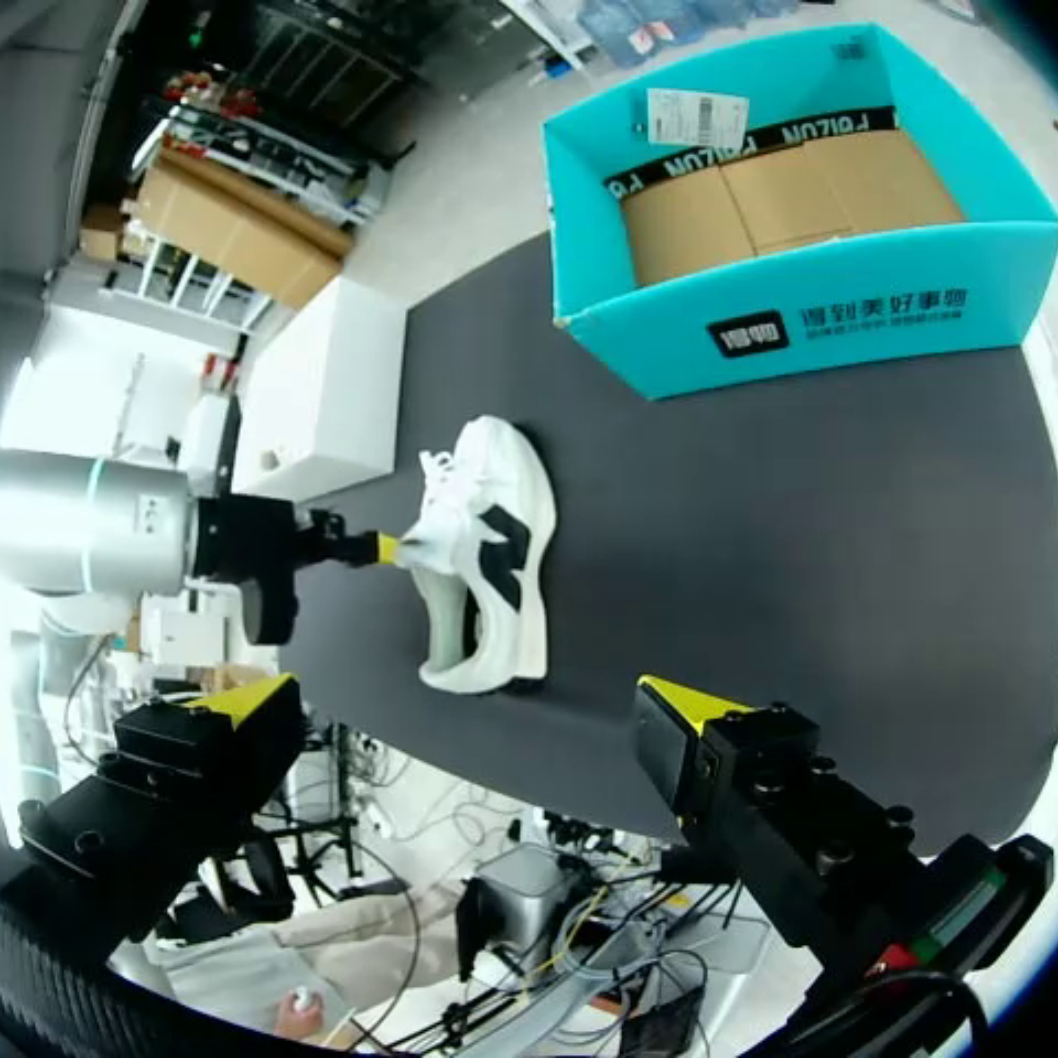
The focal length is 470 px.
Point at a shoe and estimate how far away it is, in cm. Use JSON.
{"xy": [474, 545], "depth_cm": 43.2}
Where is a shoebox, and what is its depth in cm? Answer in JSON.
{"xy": [787, 203], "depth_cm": 30.5}
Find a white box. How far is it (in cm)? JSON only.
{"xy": [318, 435], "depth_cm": 60.3}
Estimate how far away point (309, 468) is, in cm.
66.8
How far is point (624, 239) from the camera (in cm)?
43.0
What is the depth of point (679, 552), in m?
0.38
